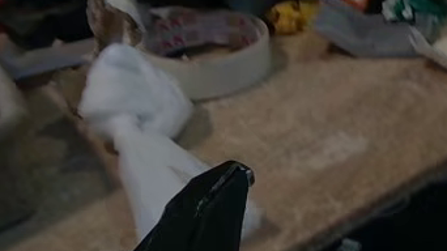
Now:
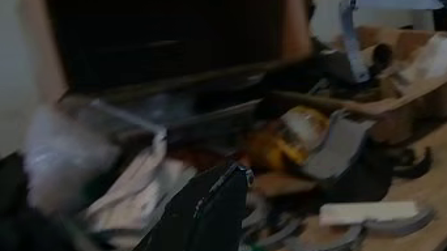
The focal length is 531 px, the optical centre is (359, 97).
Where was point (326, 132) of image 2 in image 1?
out of view
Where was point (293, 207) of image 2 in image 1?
out of view
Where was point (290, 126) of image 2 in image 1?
out of view
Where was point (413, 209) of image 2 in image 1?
out of view
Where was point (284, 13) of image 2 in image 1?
out of view
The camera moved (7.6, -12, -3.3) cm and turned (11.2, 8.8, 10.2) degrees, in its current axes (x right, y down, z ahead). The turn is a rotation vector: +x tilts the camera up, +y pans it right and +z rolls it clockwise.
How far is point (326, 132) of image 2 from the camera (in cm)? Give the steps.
In image 1: out of view, so can't triangulate
Depth ≈ 55.8 cm
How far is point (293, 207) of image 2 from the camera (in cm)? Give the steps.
In image 1: out of view, so can't triangulate
Depth ≈ 47.6 cm
